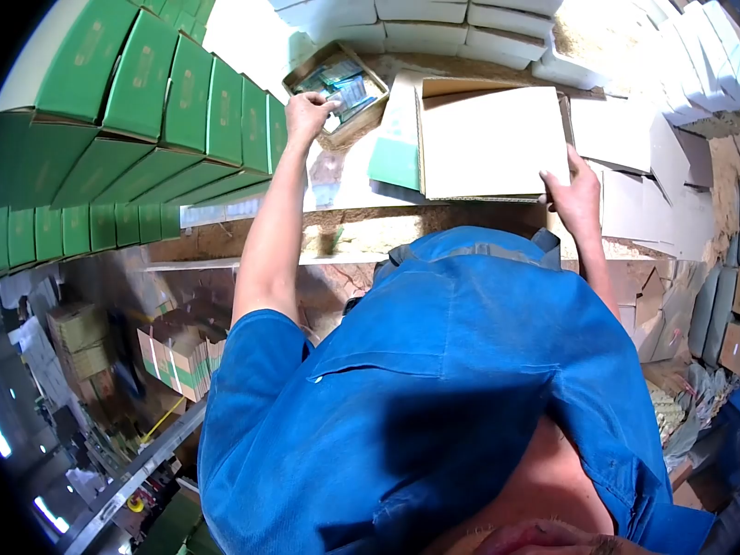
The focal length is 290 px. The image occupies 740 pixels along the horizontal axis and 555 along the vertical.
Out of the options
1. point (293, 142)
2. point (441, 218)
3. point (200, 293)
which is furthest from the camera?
point (200, 293)

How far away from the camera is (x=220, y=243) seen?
883 millimetres

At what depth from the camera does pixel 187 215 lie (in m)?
0.739

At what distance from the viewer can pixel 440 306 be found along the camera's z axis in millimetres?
191

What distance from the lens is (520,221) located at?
22.39 inches

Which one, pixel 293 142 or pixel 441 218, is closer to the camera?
pixel 293 142

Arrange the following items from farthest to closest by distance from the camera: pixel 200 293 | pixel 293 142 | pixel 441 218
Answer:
pixel 200 293, pixel 441 218, pixel 293 142

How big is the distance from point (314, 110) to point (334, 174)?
0.233 metres

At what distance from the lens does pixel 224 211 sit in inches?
28.29

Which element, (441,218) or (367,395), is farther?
(441,218)

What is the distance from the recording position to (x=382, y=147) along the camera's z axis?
1.848 feet

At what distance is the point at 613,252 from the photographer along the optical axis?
1.891 ft

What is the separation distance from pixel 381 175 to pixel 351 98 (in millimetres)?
179

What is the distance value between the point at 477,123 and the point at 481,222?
10.83 inches

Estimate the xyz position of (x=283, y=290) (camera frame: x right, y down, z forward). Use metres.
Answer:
(-0.112, 0.017, 0.357)

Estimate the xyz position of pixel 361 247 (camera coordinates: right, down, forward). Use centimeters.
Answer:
(-2.3, -7.8, 73.8)

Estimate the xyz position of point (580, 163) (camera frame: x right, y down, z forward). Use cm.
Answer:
(29.1, -16.2, 29.3)

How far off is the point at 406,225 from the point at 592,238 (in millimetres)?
461

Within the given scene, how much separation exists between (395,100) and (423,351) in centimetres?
56.3

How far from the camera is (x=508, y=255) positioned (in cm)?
26.9

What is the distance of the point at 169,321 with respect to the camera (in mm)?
1194

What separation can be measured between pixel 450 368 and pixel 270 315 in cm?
19.6
